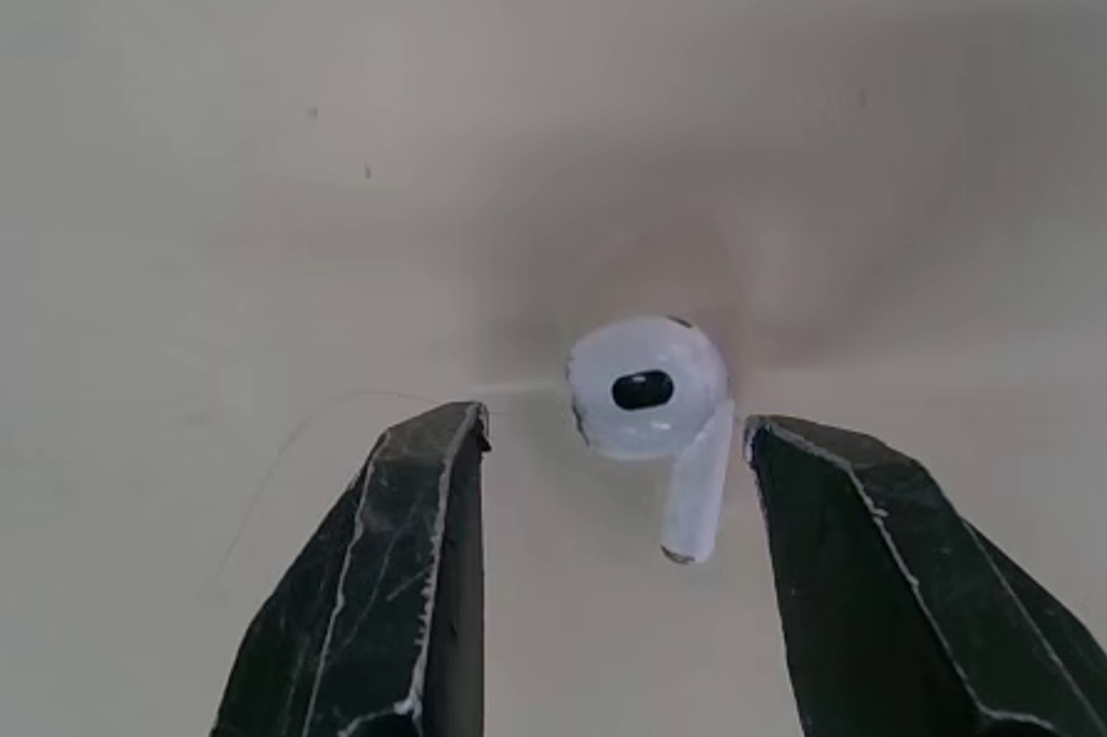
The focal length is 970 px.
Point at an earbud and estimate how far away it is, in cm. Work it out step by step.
Location: (646, 375)
Edges: (637, 319), (681, 561)
Size in pixels = sqrt((681 - 637)^2 + (561 - 319)^2) = 246 px
Physical size ≈ 2.7 cm
Depth = focal length * physical size / size in pixels = 970 * 2.7 / 246 = 10.6 cm
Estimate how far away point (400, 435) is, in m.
0.087
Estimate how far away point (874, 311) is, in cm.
11.1
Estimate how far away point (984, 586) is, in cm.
6.7
